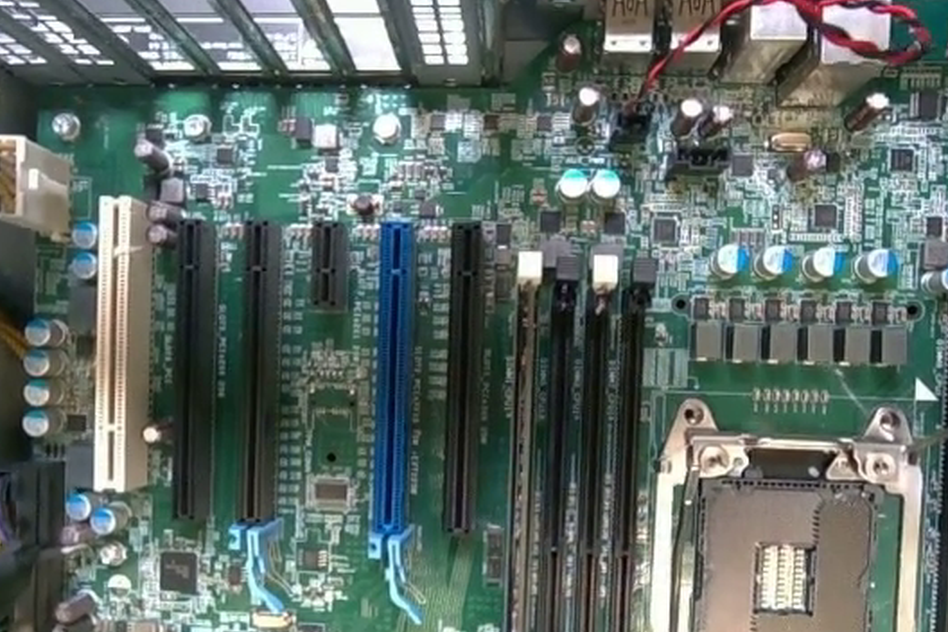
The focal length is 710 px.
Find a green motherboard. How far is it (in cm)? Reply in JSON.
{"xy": [288, 157], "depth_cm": 21.5}
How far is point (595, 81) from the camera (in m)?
0.208
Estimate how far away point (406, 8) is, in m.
0.168
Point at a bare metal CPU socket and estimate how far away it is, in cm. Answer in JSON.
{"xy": [781, 546], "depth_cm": 20.7}
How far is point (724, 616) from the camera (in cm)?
20.8
